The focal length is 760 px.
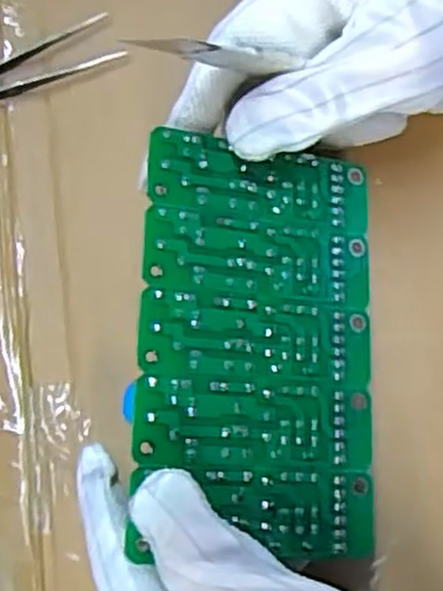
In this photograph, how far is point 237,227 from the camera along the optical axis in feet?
0.80

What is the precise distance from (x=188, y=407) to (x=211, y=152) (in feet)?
0.27

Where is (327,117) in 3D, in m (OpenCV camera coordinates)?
(0.034, -0.057, 0.242)

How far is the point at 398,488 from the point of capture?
27.0cm

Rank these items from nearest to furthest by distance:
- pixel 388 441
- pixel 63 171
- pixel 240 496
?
pixel 240 496
pixel 388 441
pixel 63 171

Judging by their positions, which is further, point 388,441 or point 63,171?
point 63,171

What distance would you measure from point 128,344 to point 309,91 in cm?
12.0

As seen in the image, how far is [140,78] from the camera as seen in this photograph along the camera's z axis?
325mm

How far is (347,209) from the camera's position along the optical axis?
0.26 metres

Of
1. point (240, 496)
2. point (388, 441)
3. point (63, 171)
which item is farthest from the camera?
point (63, 171)

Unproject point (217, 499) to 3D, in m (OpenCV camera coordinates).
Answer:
(-0.001, 0.059, 0.225)

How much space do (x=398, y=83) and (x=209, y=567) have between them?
15.5 centimetres

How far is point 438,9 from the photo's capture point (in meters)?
0.24

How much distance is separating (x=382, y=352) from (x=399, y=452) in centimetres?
3.6

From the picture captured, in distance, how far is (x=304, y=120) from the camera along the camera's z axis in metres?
0.24

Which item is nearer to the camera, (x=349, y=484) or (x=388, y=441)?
(x=349, y=484)

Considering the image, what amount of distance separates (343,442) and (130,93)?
174 mm

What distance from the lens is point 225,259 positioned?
24.0 centimetres

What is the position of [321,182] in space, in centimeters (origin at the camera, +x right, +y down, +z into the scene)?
(3.4, -3.8, 25.9)

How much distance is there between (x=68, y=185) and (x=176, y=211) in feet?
0.30

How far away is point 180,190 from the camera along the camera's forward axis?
0.789 feet

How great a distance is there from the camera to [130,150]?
0.32m
